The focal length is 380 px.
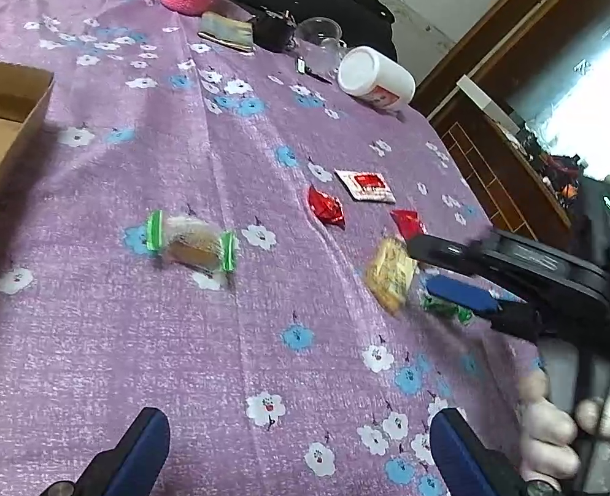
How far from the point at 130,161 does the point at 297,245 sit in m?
0.128

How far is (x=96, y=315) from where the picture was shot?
15.1 centimetres

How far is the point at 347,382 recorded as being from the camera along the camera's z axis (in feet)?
0.681

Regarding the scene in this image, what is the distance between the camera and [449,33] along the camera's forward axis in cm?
165.1

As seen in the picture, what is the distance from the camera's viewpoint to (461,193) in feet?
1.827

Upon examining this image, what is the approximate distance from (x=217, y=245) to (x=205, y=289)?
2.6 cm

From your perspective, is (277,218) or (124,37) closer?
(277,218)

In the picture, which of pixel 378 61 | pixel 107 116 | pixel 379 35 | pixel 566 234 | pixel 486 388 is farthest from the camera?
pixel 379 35

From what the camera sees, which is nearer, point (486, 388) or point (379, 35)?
point (486, 388)

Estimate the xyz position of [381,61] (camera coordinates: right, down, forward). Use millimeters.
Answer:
(114, -289, 519)

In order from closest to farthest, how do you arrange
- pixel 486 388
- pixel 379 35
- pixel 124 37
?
pixel 486 388 < pixel 124 37 < pixel 379 35

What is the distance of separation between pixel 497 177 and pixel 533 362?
0.911 m

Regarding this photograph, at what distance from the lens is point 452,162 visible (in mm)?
640

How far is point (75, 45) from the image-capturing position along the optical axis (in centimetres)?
27.6

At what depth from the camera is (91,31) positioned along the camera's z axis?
0.312m

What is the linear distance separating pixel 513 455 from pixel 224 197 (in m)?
0.313

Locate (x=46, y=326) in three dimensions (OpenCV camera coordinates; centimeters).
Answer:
(-11.3, 3.0, 13.4)

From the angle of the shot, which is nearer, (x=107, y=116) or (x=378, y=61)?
(x=107, y=116)

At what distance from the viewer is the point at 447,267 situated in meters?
0.231

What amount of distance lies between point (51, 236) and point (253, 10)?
1.427 m

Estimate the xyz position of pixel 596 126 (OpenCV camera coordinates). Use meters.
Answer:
(1.183, -0.562, 1.157)

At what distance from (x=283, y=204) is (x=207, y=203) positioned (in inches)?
2.59

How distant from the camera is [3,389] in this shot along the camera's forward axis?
10.6cm
